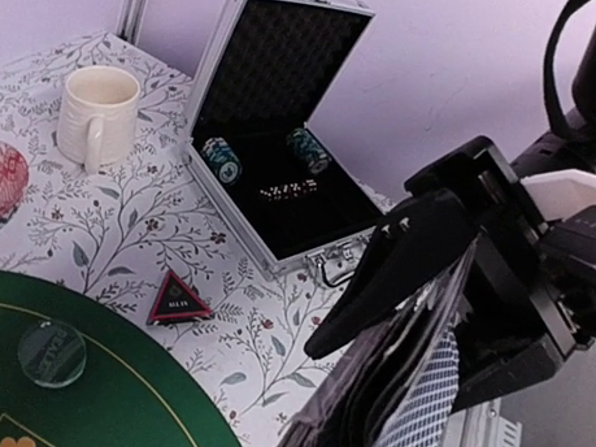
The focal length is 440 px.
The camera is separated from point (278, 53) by 0.519 m.
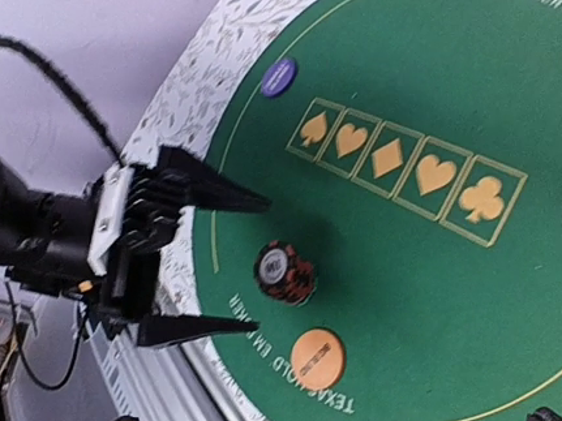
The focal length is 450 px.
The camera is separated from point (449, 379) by 0.264 m.
